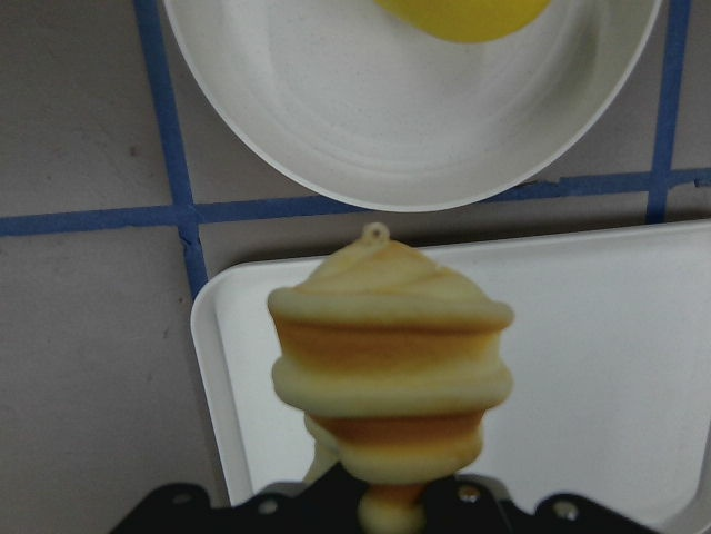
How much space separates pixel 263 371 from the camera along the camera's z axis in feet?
0.948

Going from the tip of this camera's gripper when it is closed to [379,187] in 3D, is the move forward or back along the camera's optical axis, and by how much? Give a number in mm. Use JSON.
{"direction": "forward", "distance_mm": 77}

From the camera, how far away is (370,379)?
99 millimetres

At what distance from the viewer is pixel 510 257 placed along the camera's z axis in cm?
27.1

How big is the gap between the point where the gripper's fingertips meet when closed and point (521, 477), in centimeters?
20.1

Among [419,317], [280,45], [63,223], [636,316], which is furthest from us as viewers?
[636,316]

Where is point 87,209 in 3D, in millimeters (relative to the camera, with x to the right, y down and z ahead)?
(-133, -28, 254)

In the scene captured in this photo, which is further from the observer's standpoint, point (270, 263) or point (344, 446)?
point (270, 263)

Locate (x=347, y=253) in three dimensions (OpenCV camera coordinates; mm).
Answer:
(-2, -3, 112)

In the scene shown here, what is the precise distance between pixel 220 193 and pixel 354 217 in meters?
0.067

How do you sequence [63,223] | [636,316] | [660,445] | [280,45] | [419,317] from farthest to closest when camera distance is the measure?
[660,445], [636,316], [63,223], [280,45], [419,317]

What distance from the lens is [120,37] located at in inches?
8.94

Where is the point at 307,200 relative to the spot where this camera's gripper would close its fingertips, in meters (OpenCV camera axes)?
(-0.037, -0.091, 0.097)

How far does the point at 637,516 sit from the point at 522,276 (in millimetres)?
198

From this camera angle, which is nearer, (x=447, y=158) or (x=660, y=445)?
(x=447, y=158)

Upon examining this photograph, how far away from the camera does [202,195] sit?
25.4 centimetres

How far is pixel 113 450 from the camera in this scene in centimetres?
30.6

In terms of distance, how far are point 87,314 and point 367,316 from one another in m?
0.229

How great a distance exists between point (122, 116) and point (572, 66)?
20.6cm

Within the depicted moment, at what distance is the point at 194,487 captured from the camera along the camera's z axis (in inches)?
4.20

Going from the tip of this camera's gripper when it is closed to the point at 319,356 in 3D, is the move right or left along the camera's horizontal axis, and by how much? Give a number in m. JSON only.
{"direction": "left", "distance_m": 0.019}

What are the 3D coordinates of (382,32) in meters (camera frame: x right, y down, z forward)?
(0.011, -0.103, 0.228)

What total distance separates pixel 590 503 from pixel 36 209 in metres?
0.264

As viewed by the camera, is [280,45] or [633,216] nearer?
[280,45]

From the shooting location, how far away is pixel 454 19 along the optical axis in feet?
0.611

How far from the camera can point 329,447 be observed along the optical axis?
110 mm

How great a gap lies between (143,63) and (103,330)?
0.140 metres
